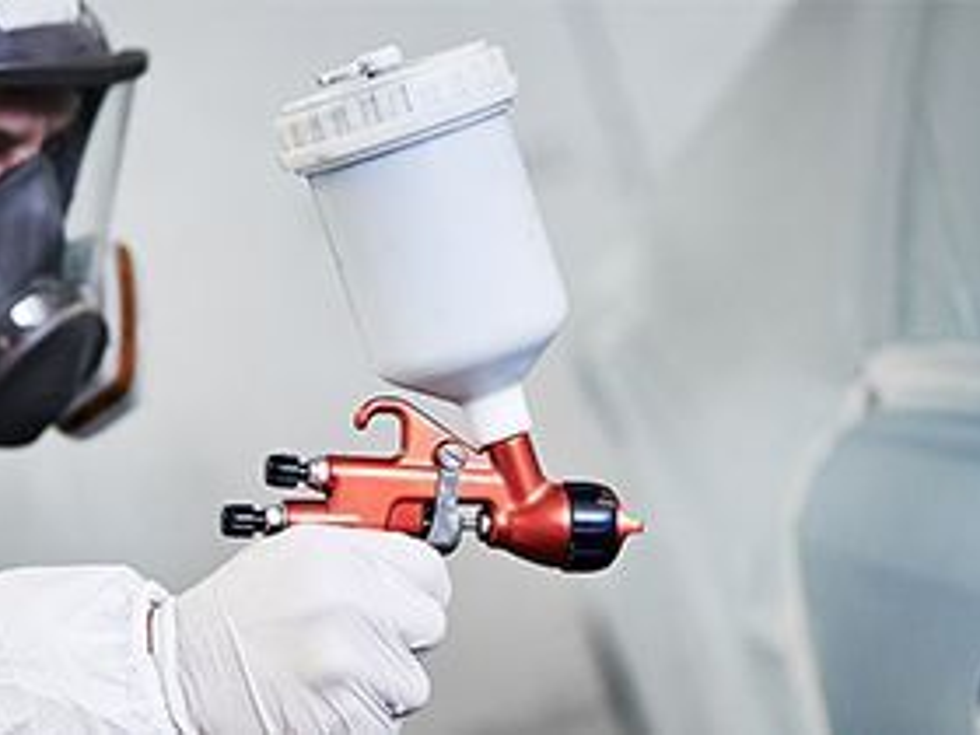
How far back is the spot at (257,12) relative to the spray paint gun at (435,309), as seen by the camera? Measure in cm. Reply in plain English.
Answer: The gap is 44.5 cm.
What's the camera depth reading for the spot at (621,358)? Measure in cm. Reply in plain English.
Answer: Somewhere near 172.4 cm.
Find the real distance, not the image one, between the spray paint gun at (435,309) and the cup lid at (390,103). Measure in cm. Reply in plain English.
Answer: The distance is about 8.8 cm.
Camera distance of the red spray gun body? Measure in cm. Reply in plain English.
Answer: 118.0 cm.
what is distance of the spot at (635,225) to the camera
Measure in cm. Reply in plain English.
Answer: The depth is 171.9 cm.
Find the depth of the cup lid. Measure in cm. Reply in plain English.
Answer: It's 112.0 cm away.
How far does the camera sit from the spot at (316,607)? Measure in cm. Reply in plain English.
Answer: I'd say 113.9 cm.
